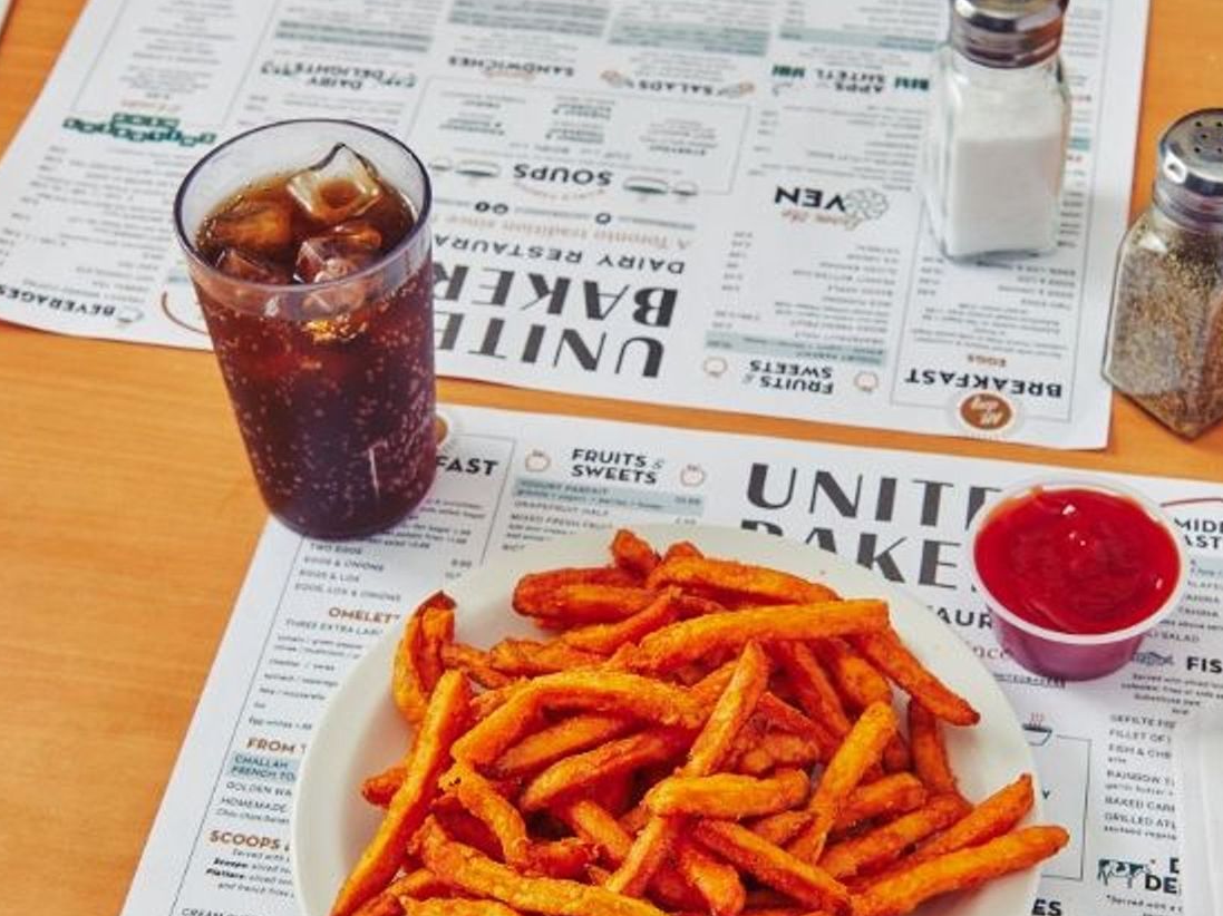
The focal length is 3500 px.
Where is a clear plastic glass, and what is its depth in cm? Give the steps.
Position in the image: (324, 339)
Edge pixels: (281, 122), (364, 536)
Size in pixels = sqrt((364 - 281)**2 + (536 - 122)**2) = 422 px
True size ~ 12.4 cm
Distance = focal length * true size / size in pixels = 3500 * 12.4 / 422 = 102.8 cm
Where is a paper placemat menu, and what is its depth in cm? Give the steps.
Position in the image: (601, 105)
Edge pixels: (62, 57), (1131, 163)
Size in pixels = sqrt((1131 - 62)**2 + (163 - 57)**2) = 1074 px
True size ~ 37.6 cm
Distance = focal length * true size / size in pixels = 3500 * 37.6 / 1074 = 122.5 cm
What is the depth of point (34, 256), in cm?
117.1
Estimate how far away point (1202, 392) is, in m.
1.079
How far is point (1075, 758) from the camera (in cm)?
100.1
